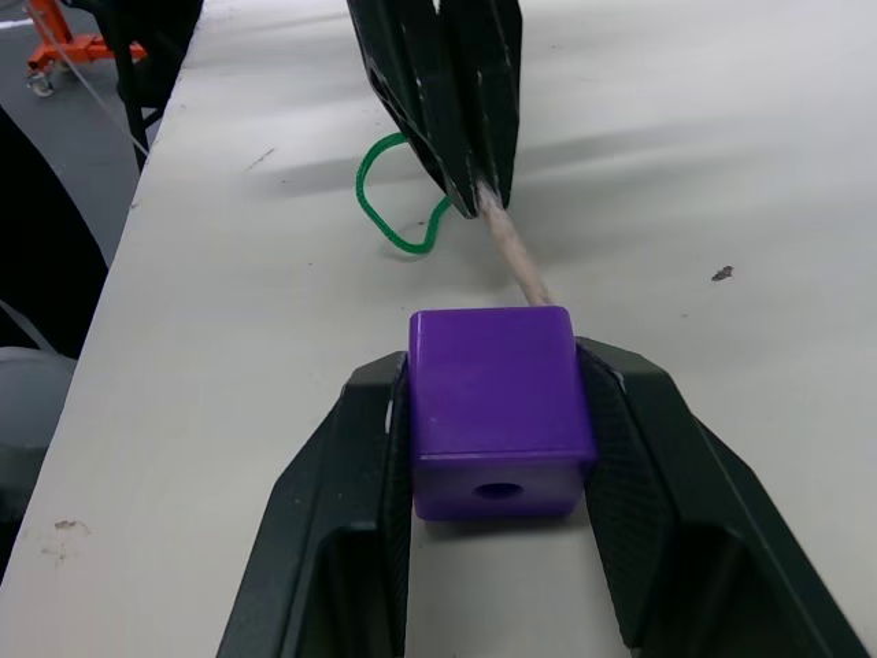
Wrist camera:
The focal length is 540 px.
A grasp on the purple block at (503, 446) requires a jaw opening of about 2.6 centimetres.
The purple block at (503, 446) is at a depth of 7.8 centimetres.
